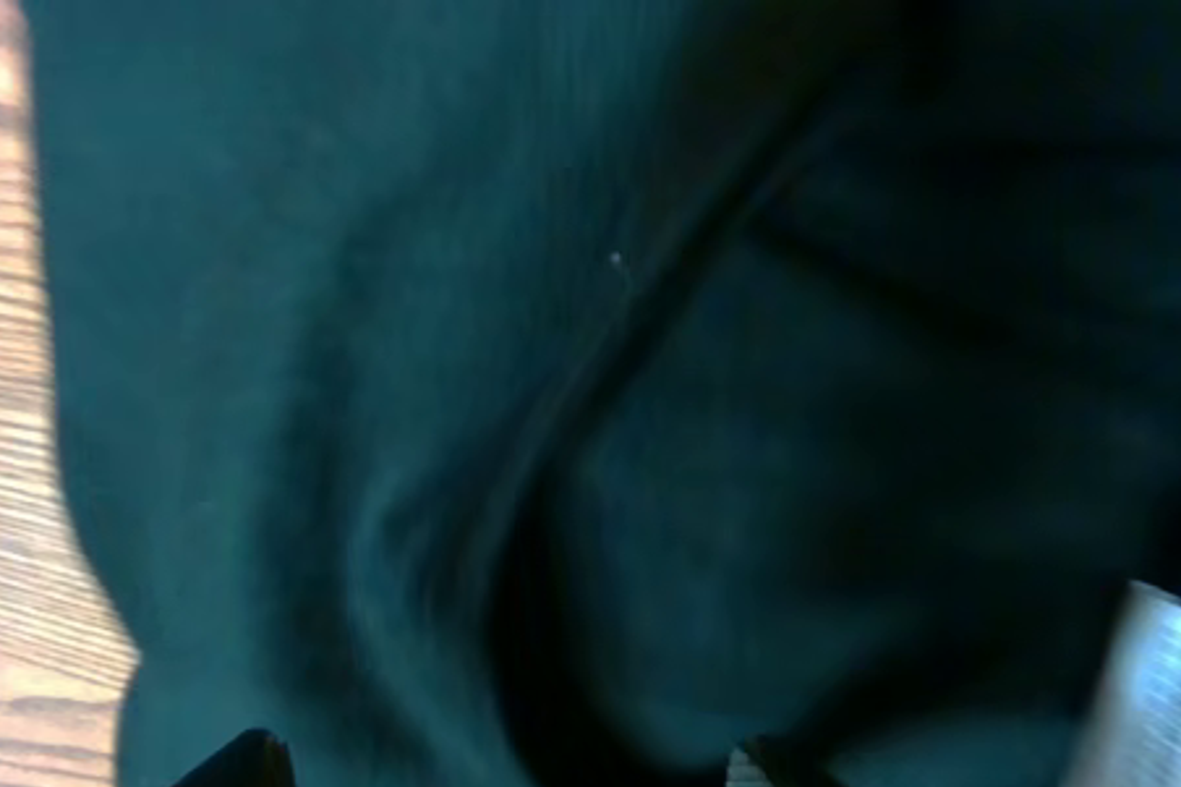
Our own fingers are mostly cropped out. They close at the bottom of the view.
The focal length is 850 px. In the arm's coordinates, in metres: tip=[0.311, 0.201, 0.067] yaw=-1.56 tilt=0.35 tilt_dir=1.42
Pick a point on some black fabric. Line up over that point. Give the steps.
Black fabric: at (680, 351)
Spot straight below the gripper: (643, 515)
Error right in the picture ≈ 0.005 m
Error up in the picture ≈ 0.032 m
Picture right, in the arm's axes = (cos(yaw), sin(yaw)) = (cos(-1.56), sin(-1.56)) = (0.011, -1.000)
Picture up, in the arm's axes = (-sin(yaw), cos(yaw)) = (1.000, 0.011)
Move = error right × picture right + error up × picture up = 0.005 × (0.011, -1.000) + 0.032 × (1.000, 0.011) = (0.032, -0.005) m
New position = tip + move = (0.311, 0.201) + (0.032, -0.005) = (0.343, 0.196) m
Distance to move = √(0.032² + (-0.005)²) = 0.032 m
Lined up already (within 0.02 m)? 0.032 ≥ 0.02, so no
